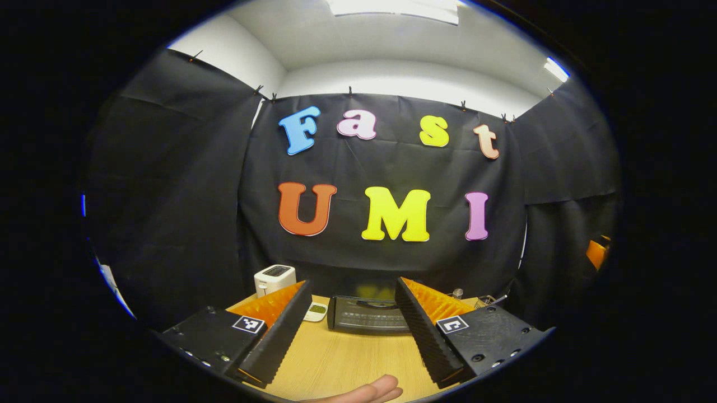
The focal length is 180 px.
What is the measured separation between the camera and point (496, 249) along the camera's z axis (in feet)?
2.362

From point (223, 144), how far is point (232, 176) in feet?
0.624

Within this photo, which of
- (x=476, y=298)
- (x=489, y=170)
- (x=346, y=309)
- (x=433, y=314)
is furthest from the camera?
(x=489, y=170)

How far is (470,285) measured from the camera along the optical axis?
71.7cm

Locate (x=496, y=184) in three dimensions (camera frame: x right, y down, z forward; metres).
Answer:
(0.753, -0.126, 0.736)

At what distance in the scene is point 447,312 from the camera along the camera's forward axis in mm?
75

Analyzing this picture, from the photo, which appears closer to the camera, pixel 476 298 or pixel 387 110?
pixel 476 298

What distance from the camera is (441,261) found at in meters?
0.748

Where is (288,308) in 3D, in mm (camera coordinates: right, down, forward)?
(-42, 73, 88)

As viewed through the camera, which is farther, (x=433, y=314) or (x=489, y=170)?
(x=489, y=170)

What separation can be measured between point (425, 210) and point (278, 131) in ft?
3.120

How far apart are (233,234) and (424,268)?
0.962 metres

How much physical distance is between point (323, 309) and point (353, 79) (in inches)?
73.06

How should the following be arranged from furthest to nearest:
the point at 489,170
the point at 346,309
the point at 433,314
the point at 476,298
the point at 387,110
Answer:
the point at 387,110, the point at 489,170, the point at 476,298, the point at 346,309, the point at 433,314

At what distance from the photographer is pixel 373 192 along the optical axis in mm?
843

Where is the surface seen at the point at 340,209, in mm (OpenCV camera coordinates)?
(-71, 25, 845)

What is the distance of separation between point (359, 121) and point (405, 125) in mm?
249

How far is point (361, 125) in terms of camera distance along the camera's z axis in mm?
881

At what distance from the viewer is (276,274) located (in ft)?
2.032

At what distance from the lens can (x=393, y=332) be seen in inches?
17.13

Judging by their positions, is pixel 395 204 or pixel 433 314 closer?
pixel 433 314

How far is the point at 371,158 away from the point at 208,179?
0.797 meters

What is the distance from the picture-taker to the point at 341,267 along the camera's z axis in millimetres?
798
